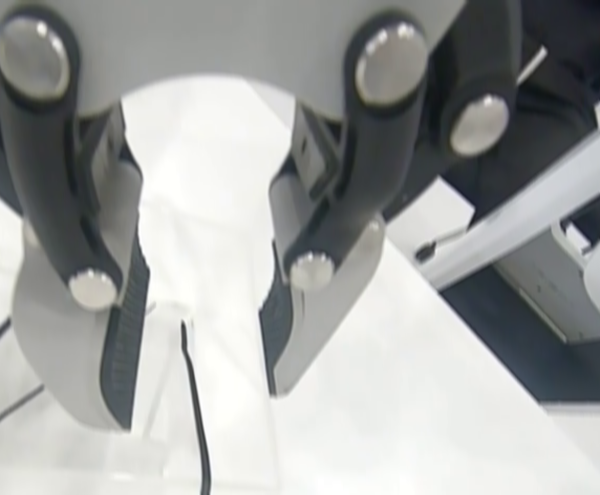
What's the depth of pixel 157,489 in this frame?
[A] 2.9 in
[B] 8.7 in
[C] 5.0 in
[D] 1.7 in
[C] 5.0 in
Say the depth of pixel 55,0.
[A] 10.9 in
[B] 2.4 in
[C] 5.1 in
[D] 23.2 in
[B] 2.4 in
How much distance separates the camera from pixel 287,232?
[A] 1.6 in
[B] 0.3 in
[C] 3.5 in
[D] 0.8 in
[C] 3.5 in
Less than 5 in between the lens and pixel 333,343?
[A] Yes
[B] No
[B] No
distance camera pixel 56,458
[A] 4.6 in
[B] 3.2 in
[A] 4.6 in
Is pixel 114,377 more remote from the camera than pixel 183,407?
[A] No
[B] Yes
[A] No
